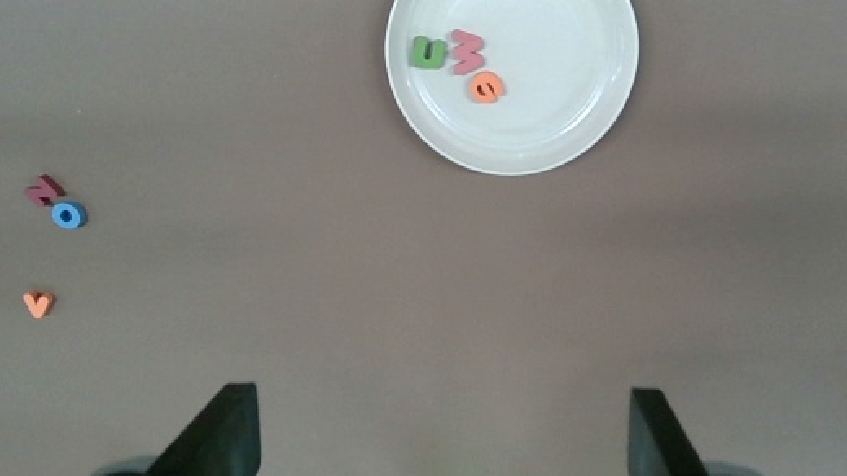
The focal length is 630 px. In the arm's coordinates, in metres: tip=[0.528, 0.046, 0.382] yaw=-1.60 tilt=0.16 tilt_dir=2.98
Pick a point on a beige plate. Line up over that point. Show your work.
Beige plate: pixel (566, 36)
Where the gripper would land: (482, 118)
Error right in the picture: about 0.068 m
Error up in the picture: about 0.067 m
Picture right, in the arm's axes = (cos(yaw), sin(yaw)) = (cos(-1.60), sin(-1.60)) = (-0.029, -1.000)
Picture up, in the arm's axes = (-sin(yaw), cos(yaw)) = (1.000, -0.029)
Move = error right * picture right + error up * picture up = 0.068 * (-0.029, -1.000) + 0.067 * (1.000, -0.029) = (0.065, -0.070) m
Target = tip + move = (0.528, 0.046) + (0.065, -0.070) = (0.593, -0.024) m
Length of the move = sqrt(0.065^2 + (-0.070)^2) = 0.096 m
Lined up to begin with (within 0.02 m)? 0.096 >= 0.02, so no
